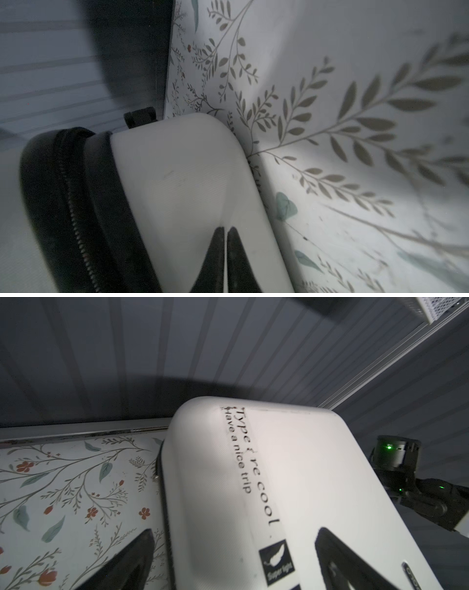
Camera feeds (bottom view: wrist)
Point <336, 537> is less than 5 centimetres from camera, true?
Answer:
No
Point <120, 488> is less than 20 centimetres from camera, true?
Answer:
No
Point <294, 388> is less than 34 centimetres from camera, true?
Answer:
No
The lettered top shell at <279, 462> is less than 7.8 centimetres from camera, true?
Answer:
No
Point <229, 352> is less than 80 centimetres from camera, true?
Answer:
Yes
Point <281, 489> is less than 30 centimetres from camera, true?
Answer:
Yes
Need the closer of point <412, 574> and point <296, 517> to the camera.
Answer:
Point <296, 517>
